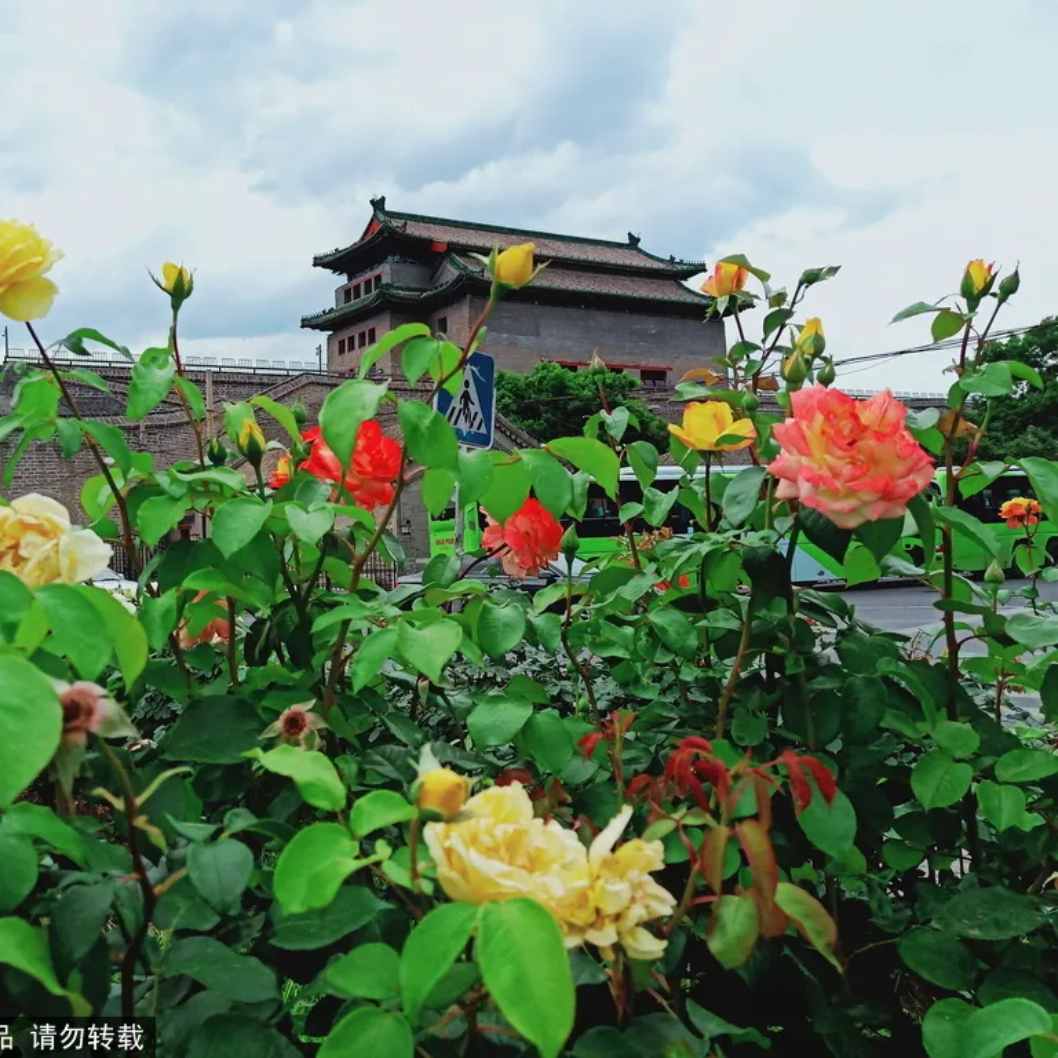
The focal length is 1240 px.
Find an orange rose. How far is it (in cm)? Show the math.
Position in the image: (849, 456)
Endpoints: (772, 427), (926, 485)
Span in pixels = √((926 - 772)² + (485 - 427)²) = 165 px
Physical span ≈ 10.9 cm
Distance = focal length · physical span / span in pixels = 1240 · 10.9 / 165 = 81.9 cm
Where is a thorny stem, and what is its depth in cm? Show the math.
Position in the image: (142, 883)
Endpoints: (102, 740), (130, 1015)
Span in pixels = √((130 - 102)² + (1015 - 740)²) = 276 px
Physical span ≈ 14.6 cm
Distance = focal length · physical span / span in pixels = 1240 · 14.6 / 276 = 65.6 cm
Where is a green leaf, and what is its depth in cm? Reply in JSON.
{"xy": [4, 721], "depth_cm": 53.7}
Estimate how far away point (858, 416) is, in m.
0.834
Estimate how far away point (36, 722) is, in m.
0.538
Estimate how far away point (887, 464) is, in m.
0.814
